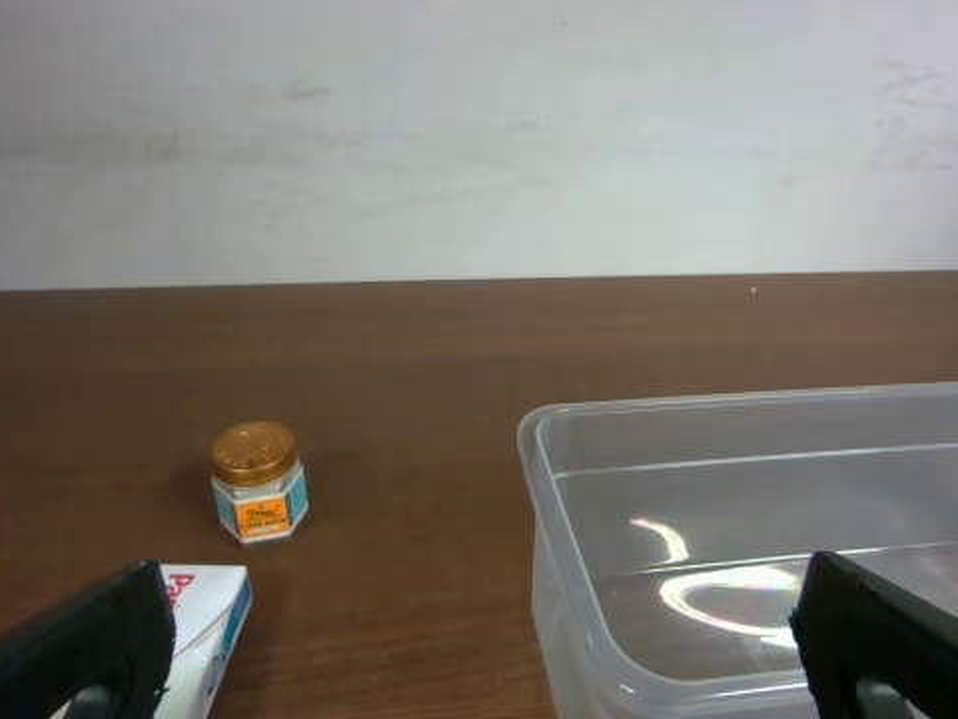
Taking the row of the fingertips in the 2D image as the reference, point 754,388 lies above it.
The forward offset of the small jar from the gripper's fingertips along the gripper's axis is 17.7 cm.
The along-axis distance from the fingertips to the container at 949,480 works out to 20.0 cm.
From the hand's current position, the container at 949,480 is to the right.
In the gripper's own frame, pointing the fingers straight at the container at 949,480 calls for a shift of 23.5 cm to the right and 12.8 cm down.
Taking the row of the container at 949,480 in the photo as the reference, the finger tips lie below it.
